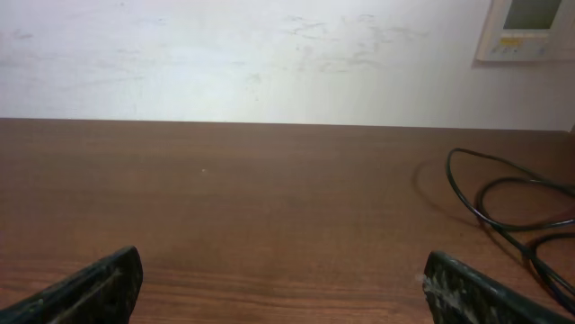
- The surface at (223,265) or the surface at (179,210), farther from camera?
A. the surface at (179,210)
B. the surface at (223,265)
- A.
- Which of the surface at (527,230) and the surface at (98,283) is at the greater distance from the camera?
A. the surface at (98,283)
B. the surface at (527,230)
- B.
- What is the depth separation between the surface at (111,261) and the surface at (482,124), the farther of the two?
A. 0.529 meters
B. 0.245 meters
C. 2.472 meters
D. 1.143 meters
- A.
